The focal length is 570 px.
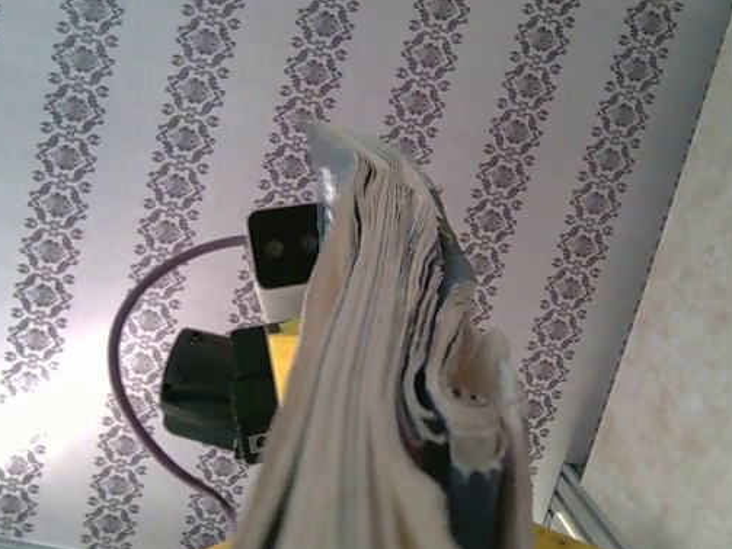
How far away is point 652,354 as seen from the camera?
0.652 metres

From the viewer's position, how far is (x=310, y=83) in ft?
2.408

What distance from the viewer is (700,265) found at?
0.605 metres

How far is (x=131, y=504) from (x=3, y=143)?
1.632 feet

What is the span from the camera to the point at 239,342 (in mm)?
299

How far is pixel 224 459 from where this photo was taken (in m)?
0.770

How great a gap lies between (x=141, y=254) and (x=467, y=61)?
484mm

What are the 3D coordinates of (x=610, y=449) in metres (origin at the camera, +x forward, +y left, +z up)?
(0.687, -0.306, -0.219)

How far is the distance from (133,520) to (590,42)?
892mm

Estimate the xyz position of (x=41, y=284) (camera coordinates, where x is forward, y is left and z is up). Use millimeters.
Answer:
(755, 415, -14)

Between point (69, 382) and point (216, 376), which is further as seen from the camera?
point (69, 382)

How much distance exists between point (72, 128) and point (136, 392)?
1.128 feet

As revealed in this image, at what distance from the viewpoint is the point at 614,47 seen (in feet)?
2.424

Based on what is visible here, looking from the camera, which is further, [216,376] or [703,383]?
[703,383]

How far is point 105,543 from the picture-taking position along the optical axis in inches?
31.50

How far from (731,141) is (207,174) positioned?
615 millimetres

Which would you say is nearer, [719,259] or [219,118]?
[719,259]

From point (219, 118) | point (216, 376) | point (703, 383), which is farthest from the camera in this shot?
point (219, 118)

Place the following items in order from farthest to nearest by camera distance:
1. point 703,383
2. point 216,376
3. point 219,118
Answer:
point 219,118 > point 703,383 > point 216,376

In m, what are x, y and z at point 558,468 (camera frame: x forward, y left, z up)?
(0.803, -0.280, -0.282)

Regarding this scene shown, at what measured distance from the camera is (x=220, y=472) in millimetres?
773

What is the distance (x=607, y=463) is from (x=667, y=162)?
409 mm

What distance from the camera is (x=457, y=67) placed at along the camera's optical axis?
0.737 m
